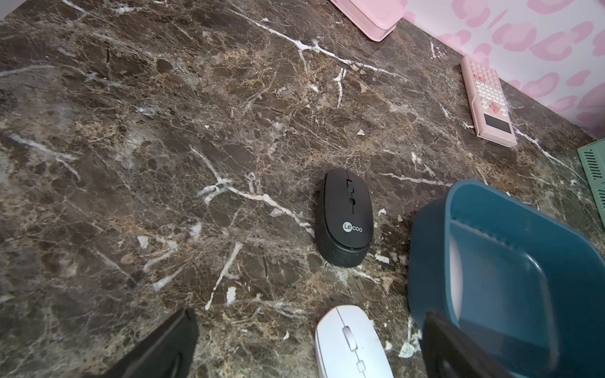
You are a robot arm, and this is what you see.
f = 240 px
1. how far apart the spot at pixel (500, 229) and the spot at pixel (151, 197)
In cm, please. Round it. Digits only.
40
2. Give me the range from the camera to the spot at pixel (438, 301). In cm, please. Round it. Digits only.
20
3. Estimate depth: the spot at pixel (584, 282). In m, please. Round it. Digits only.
0.27
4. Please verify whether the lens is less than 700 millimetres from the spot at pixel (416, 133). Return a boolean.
true
